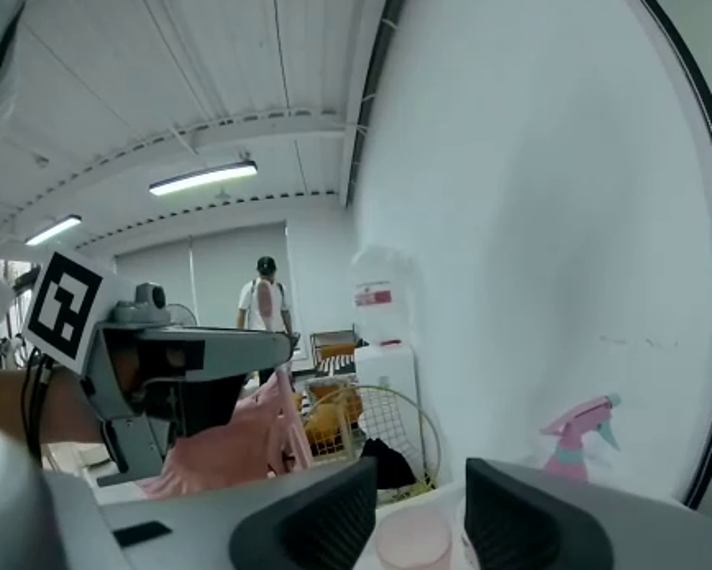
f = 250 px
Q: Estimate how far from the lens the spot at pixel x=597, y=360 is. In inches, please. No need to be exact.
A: 9 inches
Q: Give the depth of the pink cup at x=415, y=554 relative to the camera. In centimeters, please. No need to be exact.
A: 15 centimeters
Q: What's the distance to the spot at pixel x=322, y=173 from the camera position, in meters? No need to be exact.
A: 3.47 meters
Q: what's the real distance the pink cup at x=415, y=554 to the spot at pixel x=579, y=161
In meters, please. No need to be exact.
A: 0.54 meters
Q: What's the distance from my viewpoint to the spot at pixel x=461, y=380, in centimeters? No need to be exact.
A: 67 centimeters
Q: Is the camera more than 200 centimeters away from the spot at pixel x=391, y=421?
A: No
